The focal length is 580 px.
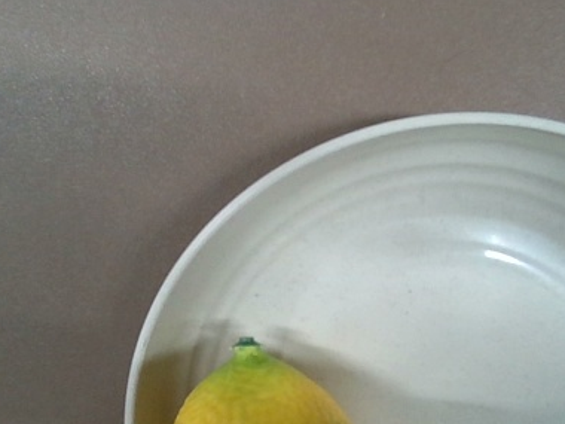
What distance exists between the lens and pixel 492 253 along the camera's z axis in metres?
0.170

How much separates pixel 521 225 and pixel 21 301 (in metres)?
0.163

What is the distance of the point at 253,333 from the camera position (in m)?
0.178

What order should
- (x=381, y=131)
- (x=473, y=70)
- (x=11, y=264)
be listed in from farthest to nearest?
(x=11, y=264), (x=473, y=70), (x=381, y=131)

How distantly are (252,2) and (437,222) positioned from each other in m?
0.086

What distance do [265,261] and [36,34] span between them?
0.328ft

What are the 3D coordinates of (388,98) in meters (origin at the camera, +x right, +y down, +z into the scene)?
(0.032, -0.034, 0.177)

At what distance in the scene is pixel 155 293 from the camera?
191 mm

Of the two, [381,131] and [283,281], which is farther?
[283,281]

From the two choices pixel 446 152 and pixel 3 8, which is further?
pixel 3 8

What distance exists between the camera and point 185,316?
0.559 ft

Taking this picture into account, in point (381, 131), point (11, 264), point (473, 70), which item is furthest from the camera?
point (11, 264)

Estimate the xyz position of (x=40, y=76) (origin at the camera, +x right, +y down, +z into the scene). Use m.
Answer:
(-0.076, -0.042, 0.186)

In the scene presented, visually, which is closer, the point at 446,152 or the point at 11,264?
the point at 446,152

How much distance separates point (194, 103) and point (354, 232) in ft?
0.209

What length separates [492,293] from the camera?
17.2 cm

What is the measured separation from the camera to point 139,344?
16.5 centimetres

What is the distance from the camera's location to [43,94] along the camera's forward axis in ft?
0.613

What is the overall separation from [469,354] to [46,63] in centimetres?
16.0

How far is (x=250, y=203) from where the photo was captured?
15.7 cm

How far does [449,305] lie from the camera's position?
17.4 cm

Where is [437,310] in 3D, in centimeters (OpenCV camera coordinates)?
(4.8, 3.0, 17.5)

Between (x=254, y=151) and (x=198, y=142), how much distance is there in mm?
18
